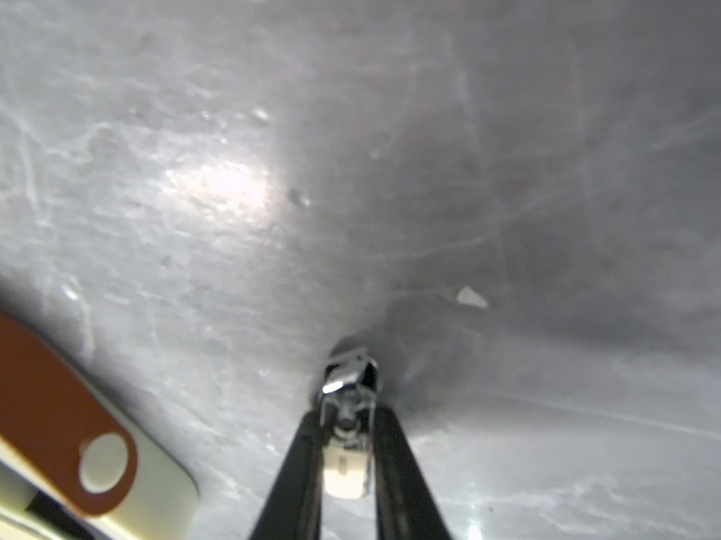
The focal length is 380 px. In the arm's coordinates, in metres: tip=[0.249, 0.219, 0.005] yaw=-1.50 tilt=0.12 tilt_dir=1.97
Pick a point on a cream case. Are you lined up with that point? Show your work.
Cream case: at (163, 491)
Where the gripper would land: (330, 436)
Gap right in the picture ≈ -0.046 m
Gap up in the picture ≈ -0.024 m
Picture right, in the arm's axes = (cos(yaw), sin(yaw)) = (cos(-1.50), sin(-1.50)) = (0.071, -0.997)
Picture up, in the arm's axes = (-sin(yaw), cos(yaw)) = (0.997, 0.071)
Move = gap right · picture right + gap up · picture up = -0.046 · (0.071, -0.997) + (-0.024) · (0.997, 0.071) = (-0.027, 0.044) m
New position = tip + move = (0.249, 0.219) + (-0.027, 0.044) = (0.222, 0.263) m
Length of the move = √((-0.027)² + 0.044²) = 0.052 m
Lined up (within 0.02 m)? 0.052 ≥ 0.02, so no
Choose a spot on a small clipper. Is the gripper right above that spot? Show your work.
Small clipper: at (344, 379)
Where the gripper would land: (330, 436)
Gap right in the picture ≈ 0.004 m
Gap up in the picture ≈ 0.022 m
Picture right, in the arm's axes = (cos(yaw), sin(yaw)) = (cos(-1.50), sin(-1.50)) = (0.071, -0.997)
Picture up, in the arm's axes = (-sin(yaw), cos(yaw)) = (0.997, 0.071)
Move = gap right · picture right + gap up · picture up = 0.004 · (0.071, -0.997) + 0.022 · (0.997, 0.071) = (0.022, -0.002) m
New position = tip + move = (0.249, 0.219) + (0.022, -0.002) = (0.271, 0.217) m
Length of the move = √(0.022² + (-0.002)²) = 0.022 m
Lined up (within 0.02 m)? 0.022 ≥ 0.02, so no
